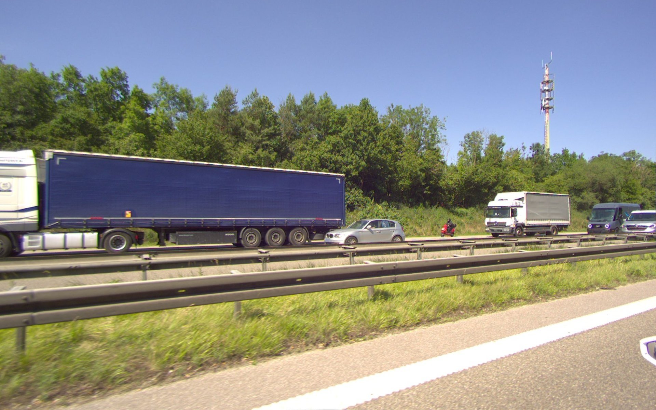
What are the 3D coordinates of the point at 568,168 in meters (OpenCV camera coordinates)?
(43.44, -6.78, 61.44)

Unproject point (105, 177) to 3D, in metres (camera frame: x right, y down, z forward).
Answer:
(-9.27, -1.17, 13.83)

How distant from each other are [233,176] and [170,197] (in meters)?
3.00

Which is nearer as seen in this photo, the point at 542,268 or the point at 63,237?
the point at 542,268

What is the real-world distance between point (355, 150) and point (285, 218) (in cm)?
2244

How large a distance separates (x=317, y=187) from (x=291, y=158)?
17.9 meters

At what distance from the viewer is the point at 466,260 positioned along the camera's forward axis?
572 centimetres

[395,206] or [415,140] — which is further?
[415,140]

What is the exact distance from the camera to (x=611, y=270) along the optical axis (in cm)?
754

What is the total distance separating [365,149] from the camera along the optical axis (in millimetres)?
35526

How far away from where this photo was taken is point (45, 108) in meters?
29.9

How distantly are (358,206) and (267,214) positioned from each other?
5803mm

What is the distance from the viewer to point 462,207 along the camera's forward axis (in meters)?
42.7

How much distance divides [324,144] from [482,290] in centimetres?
3233

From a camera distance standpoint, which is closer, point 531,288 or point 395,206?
point 531,288

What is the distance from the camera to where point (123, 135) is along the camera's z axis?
30711 mm

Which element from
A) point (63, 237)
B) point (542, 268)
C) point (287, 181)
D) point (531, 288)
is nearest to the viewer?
point (531, 288)

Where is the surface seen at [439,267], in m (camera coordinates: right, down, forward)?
(1.73, 0.92, 5.33)

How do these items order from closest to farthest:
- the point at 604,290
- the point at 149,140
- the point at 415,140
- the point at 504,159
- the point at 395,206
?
the point at 604,290 → the point at 149,140 → the point at 395,206 → the point at 415,140 → the point at 504,159

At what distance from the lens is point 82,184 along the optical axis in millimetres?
13471

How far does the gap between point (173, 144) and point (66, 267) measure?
78.5ft

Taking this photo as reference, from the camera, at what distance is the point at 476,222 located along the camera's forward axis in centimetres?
4112

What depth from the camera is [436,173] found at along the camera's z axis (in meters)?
42.3
